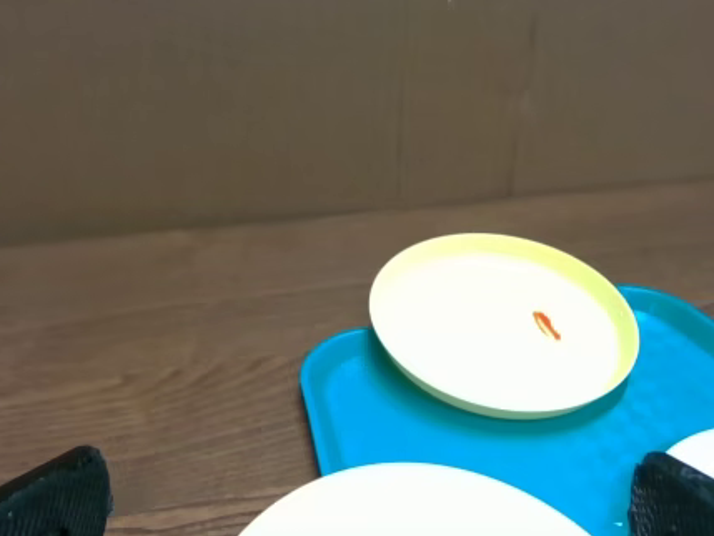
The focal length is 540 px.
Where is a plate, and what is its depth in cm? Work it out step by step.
Location: (506, 325)
Opposite edges: (372, 293), (635, 359)
Size in the image = sqrt((635 - 372)^2 + (359 - 293)^2) = 271 px
Actual size: about 18.1 cm
Depth = focal length * actual size / size in the image = 540 * 18.1 / 271 = 36.1 cm
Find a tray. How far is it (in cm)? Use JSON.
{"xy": [703, 383], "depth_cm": 35.9}
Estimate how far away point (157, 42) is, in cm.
50.4
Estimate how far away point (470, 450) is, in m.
0.31
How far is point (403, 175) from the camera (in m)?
0.62
